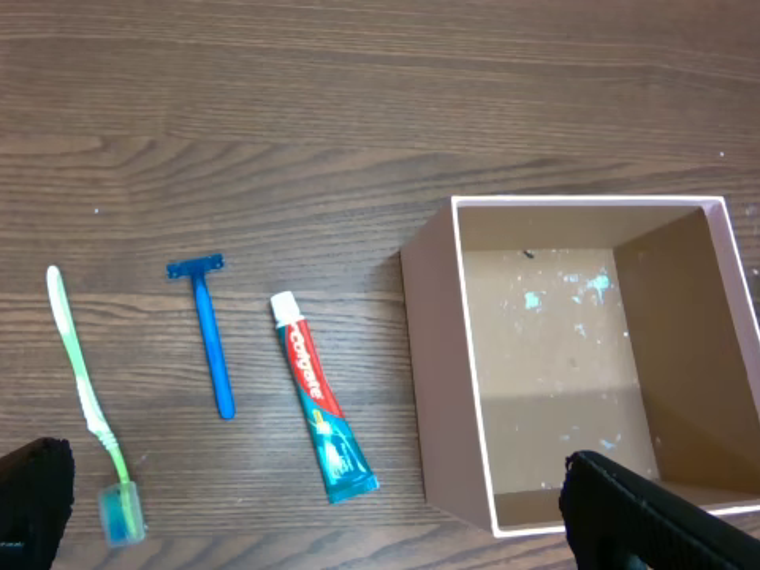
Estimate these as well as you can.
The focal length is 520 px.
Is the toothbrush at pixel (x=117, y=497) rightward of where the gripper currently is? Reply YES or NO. NO
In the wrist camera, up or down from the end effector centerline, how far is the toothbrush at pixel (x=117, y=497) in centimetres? 18.7 centimeters down
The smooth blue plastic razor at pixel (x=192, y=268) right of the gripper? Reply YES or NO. NO
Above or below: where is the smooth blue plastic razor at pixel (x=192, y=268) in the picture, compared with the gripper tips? above
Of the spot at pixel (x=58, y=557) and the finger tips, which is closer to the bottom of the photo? the spot at pixel (x=58, y=557)
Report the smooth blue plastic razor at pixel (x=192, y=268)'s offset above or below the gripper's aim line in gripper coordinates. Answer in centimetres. 7.6 centimeters down
